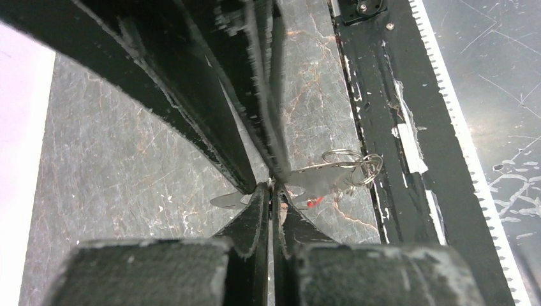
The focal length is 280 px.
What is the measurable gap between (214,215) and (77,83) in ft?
1.668

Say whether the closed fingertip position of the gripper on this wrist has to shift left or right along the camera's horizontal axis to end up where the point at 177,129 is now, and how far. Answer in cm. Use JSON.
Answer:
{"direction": "left", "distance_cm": 3.4}

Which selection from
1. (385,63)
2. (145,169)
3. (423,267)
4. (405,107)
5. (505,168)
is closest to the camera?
(423,267)

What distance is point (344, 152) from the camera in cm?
38.9

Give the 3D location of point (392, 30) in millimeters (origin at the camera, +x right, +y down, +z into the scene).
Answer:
(178, -187, 415)

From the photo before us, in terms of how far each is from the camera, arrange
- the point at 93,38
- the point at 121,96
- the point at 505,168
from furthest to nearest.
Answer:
the point at 121,96
the point at 505,168
the point at 93,38

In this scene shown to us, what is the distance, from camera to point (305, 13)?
0.481 metres

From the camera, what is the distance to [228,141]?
0.120m

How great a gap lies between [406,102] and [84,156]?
629 millimetres

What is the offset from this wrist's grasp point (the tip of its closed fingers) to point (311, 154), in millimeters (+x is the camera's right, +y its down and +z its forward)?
(57, -18, 264)

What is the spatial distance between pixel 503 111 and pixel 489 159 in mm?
64

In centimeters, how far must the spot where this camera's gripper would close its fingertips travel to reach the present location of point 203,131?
5.9

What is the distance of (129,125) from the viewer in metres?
0.560

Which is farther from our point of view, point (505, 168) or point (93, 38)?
point (505, 168)

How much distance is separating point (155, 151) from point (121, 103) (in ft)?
0.521

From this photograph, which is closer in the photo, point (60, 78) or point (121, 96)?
point (121, 96)

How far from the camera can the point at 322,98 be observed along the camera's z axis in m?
0.430

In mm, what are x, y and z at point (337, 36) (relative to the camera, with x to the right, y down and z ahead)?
(102, -191, 448)

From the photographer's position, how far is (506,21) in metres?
0.364

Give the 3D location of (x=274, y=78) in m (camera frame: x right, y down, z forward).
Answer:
(0.000, -0.034, 0.124)

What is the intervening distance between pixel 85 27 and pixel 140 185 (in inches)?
19.36

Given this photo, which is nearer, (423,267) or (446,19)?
(423,267)

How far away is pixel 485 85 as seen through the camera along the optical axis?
35.3 centimetres

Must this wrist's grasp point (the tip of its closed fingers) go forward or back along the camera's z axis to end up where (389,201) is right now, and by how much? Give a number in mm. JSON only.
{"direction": "forward", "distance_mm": 211}

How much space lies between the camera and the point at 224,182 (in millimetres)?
452

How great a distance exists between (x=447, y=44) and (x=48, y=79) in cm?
88.5

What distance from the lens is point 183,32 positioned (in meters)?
0.105
